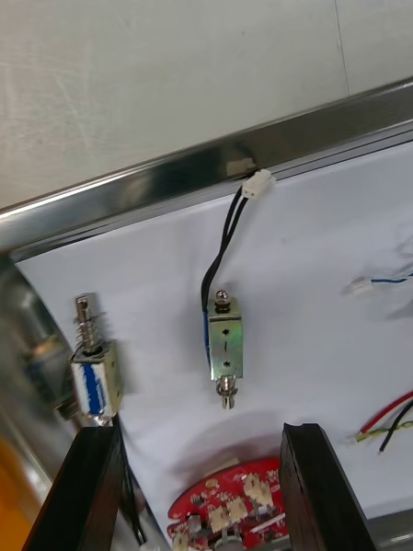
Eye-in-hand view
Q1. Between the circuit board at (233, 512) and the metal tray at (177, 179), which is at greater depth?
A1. circuit board

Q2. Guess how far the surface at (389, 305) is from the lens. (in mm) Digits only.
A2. 160

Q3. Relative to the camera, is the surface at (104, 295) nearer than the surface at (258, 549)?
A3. Yes

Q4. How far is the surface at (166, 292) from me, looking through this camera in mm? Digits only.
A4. 148

